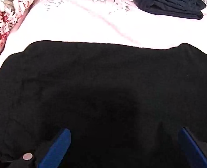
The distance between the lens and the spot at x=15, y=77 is 14.6 centimetres.
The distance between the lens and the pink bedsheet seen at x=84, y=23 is 24.3 centimetres.
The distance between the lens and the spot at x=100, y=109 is 14.6 centimetres.
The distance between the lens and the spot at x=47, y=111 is 13.8 centimetres.
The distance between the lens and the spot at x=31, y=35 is 22.1 centimetres.
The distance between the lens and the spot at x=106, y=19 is 25.4 centimetres.
